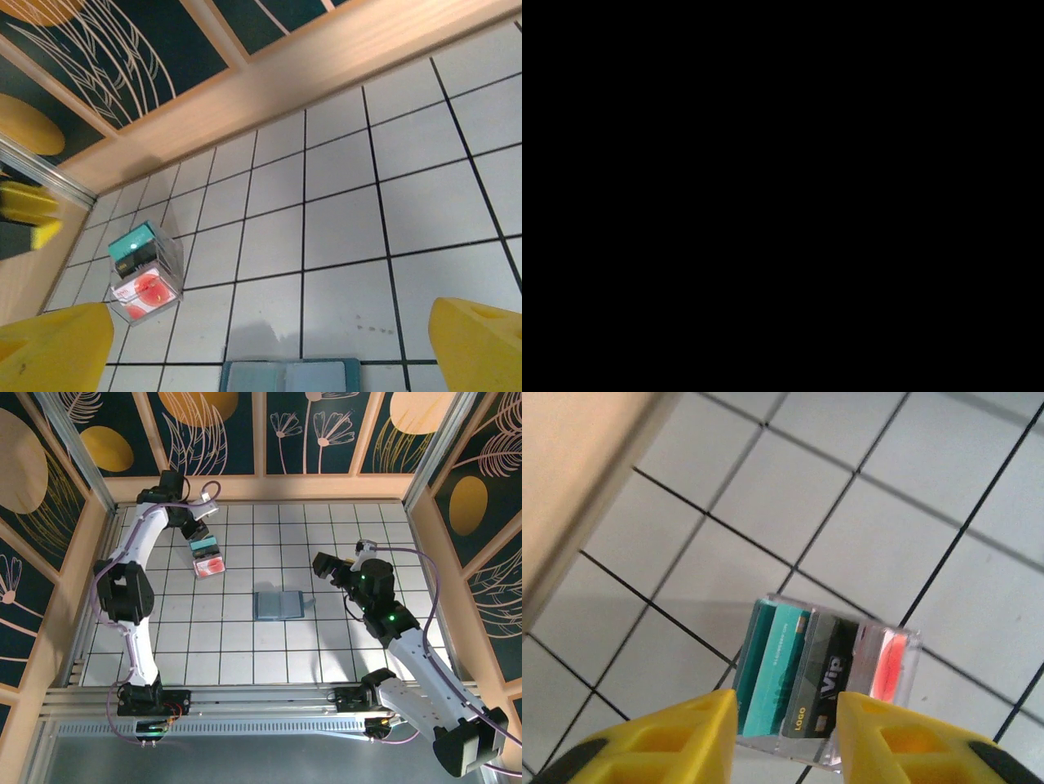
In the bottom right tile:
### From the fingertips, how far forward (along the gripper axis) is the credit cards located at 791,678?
10.0 cm.

